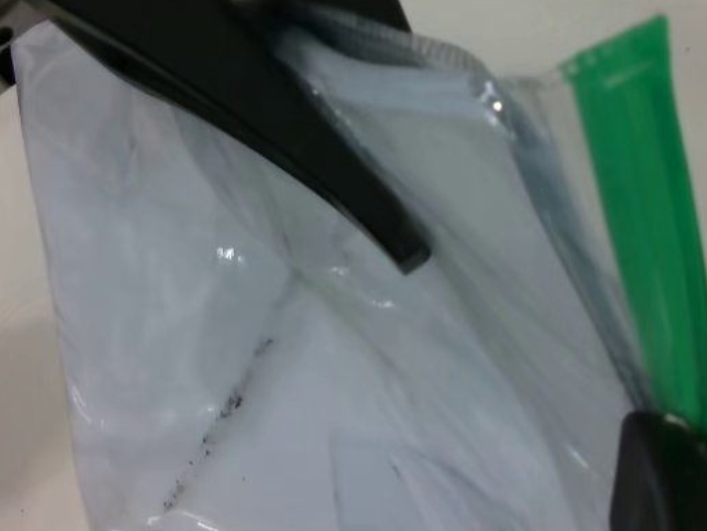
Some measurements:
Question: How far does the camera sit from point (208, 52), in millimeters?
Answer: 126

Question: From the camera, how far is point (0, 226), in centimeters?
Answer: 48.9

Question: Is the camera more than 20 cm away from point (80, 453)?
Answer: Yes.

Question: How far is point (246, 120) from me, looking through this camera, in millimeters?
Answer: 132

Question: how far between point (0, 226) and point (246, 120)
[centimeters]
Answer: 40.2

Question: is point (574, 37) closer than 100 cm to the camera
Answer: Yes.

